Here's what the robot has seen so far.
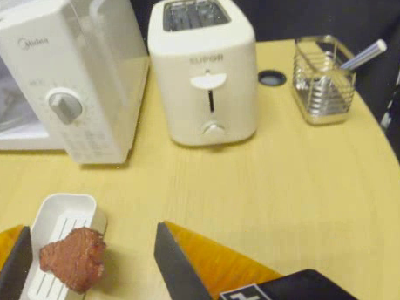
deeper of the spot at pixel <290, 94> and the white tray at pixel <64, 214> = spot at pixel <290, 94>
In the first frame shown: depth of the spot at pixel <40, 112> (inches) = 11.6
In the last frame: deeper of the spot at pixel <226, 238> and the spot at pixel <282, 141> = spot at pixel <282, 141>
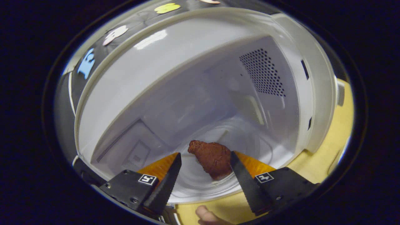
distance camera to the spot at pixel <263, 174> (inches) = 2.6
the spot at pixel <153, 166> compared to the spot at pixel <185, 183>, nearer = spot at pixel <153, 166>
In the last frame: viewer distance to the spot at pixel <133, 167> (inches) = 6.4
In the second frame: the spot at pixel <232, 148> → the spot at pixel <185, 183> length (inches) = 5.5
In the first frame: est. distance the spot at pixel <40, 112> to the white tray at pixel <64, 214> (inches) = 5.9
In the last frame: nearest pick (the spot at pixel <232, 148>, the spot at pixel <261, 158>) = spot at pixel <261, 158>
